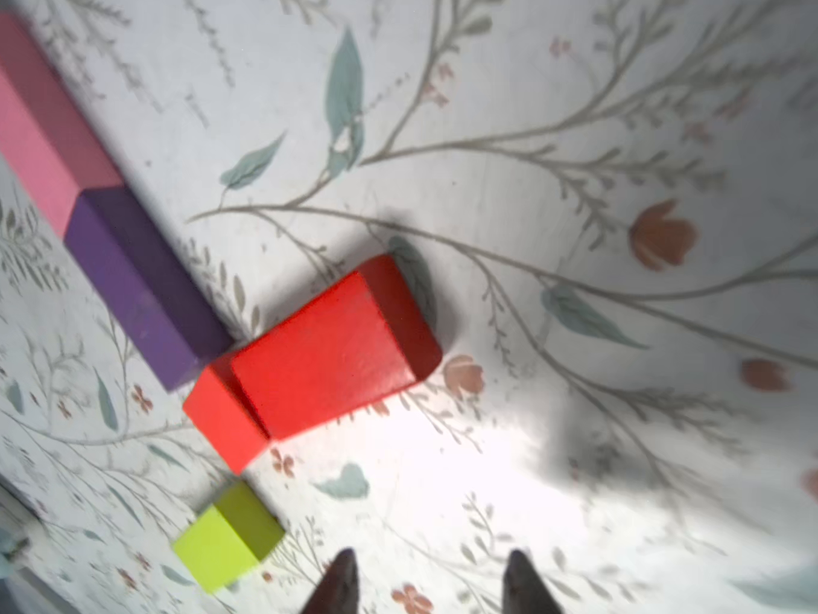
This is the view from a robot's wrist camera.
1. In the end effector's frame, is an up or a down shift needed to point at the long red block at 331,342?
up
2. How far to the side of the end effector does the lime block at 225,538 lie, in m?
left 0.085
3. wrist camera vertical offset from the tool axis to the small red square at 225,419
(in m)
up 0.007
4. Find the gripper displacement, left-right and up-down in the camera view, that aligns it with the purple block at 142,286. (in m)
left 0.093; up 0.045
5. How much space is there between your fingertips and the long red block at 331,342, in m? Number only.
0.057
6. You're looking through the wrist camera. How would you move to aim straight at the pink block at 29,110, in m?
left 0.123; up 0.091
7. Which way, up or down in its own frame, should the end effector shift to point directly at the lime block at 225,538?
down
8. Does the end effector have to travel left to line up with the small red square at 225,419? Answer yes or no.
Yes.
